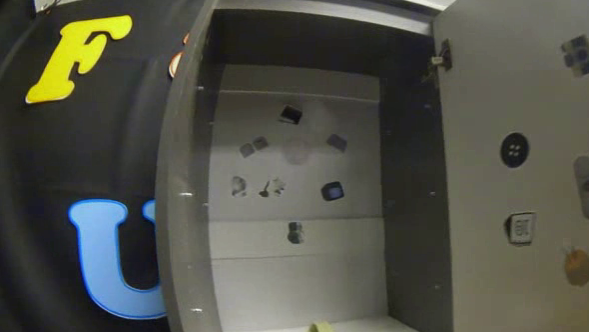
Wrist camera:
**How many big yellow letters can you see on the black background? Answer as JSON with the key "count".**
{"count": 1}

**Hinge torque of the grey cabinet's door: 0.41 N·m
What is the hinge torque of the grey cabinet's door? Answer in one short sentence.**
The hinge torque of the cabinet's door is 0.41 N·m.

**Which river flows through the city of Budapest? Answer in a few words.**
The Danube

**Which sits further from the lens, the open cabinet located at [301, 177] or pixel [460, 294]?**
The open cabinet located at [301, 177].

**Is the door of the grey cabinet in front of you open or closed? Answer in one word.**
Open

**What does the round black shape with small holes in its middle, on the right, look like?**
A button

